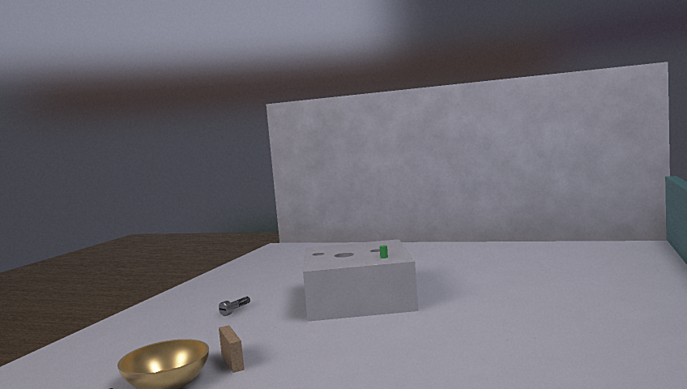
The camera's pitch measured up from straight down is 83°.
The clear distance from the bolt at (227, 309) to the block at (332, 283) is 9.6 centimetres.
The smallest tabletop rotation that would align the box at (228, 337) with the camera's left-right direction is 66°.
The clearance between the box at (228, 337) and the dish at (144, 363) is 2.1 centimetres.
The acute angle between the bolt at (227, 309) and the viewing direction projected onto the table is 37°.
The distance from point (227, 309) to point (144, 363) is 20.8 centimetres.
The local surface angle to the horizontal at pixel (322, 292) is 90°.
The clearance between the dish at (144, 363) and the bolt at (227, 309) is 17.2 centimetres.
